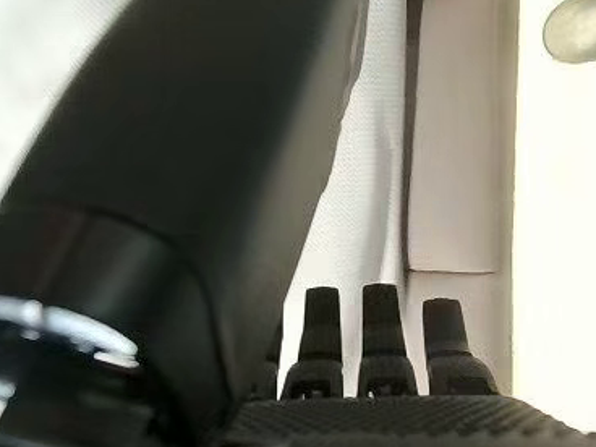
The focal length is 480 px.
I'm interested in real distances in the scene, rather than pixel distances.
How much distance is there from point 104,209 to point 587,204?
596 mm

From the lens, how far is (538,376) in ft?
1.996

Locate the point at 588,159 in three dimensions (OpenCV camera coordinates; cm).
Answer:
(31.5, -6.8, 53.2)

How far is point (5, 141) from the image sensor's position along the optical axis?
37.8cm

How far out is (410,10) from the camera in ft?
1.312

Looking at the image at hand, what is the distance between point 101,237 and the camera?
52 mm

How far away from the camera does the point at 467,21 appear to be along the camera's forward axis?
395mm

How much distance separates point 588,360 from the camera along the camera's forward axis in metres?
0.574

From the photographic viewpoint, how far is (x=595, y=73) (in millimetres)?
513

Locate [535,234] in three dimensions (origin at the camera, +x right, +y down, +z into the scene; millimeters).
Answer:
(282, 13, 576)

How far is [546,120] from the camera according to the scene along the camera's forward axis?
0.546 meters

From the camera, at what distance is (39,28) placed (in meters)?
0.357

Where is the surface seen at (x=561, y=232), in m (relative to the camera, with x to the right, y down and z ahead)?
(0.305, 0.011, 0.560)
